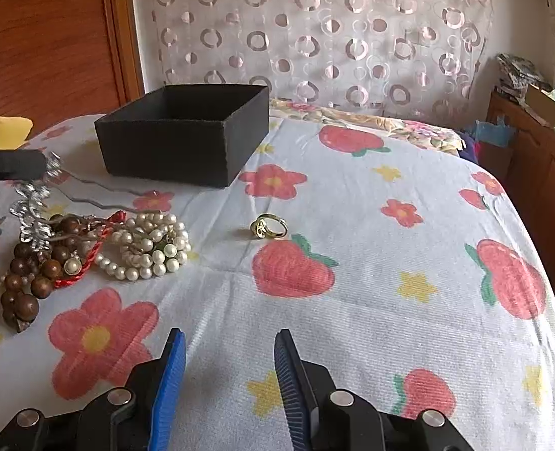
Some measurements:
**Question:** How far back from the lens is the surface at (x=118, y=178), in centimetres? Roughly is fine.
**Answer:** around 26 centimetres

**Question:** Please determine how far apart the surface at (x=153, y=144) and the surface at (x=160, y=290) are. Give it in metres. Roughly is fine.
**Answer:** around 0.13 metres

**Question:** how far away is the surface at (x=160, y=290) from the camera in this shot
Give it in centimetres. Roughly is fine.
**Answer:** around 16 centimetres

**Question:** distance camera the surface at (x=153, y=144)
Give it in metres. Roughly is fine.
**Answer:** around 0.23 metres

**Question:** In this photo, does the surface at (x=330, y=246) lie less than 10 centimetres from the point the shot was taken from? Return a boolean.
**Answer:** false

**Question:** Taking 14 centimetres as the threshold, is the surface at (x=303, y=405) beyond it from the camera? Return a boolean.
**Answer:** false

